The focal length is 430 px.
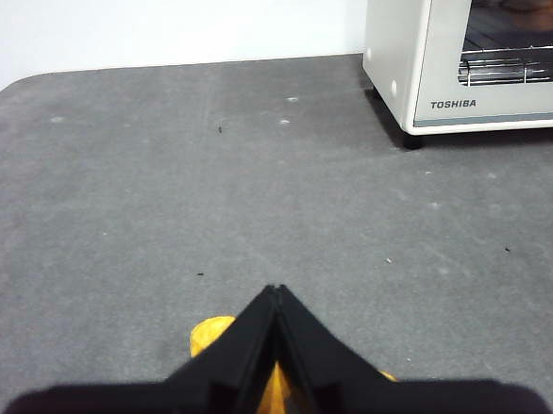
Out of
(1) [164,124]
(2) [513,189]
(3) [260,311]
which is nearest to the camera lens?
(3) [260,311]

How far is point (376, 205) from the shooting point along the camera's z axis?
0.36 meters

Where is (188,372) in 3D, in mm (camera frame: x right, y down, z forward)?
(-17, 32, 81)

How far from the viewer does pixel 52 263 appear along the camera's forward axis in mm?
320

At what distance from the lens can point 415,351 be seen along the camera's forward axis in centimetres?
24.1

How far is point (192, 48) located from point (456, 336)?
62.4cm

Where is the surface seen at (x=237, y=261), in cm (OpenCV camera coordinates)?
(-2.8, 4.0, 31.0)

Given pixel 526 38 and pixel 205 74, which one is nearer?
pixel 526 38

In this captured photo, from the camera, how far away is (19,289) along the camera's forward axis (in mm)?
298

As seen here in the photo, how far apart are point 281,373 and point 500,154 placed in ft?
1.27

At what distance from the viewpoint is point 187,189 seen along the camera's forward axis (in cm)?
39.7

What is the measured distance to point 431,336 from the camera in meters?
0.25

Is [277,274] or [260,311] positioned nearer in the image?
[260,311]

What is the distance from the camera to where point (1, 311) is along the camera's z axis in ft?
0.93

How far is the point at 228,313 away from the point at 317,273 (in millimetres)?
68

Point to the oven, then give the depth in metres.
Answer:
(466, 57), 0.366 metres

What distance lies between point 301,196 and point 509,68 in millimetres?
210

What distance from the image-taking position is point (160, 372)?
0.779 ft
